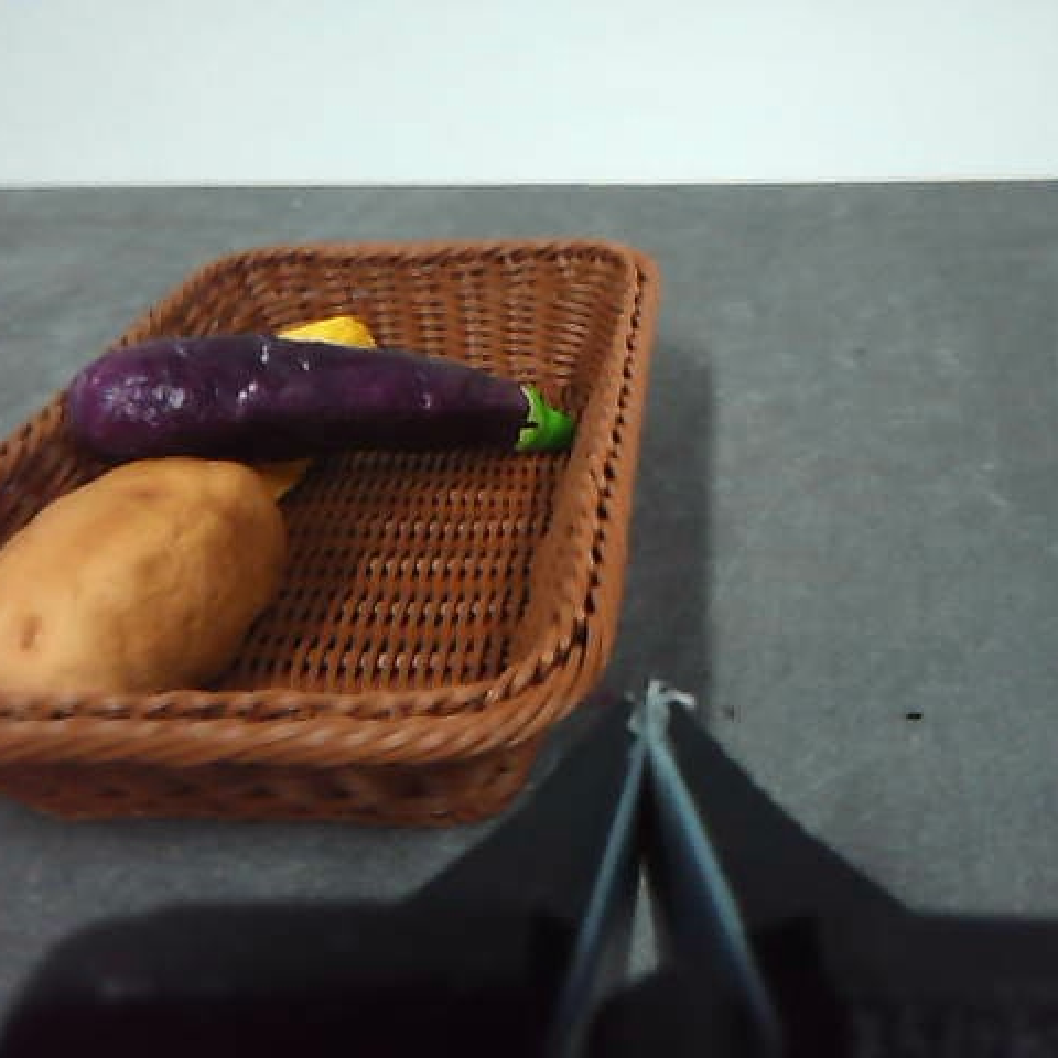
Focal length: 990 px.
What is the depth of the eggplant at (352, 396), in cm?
31.6
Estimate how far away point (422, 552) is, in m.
0.34
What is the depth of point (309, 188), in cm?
71.9
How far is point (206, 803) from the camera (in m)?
0.24
